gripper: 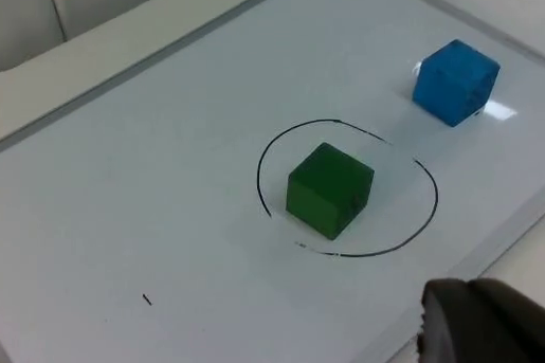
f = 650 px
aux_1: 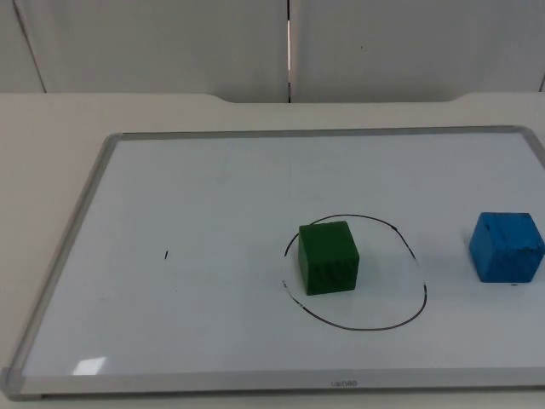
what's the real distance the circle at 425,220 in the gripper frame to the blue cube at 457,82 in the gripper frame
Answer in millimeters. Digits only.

130

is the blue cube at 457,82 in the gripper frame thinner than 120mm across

yes

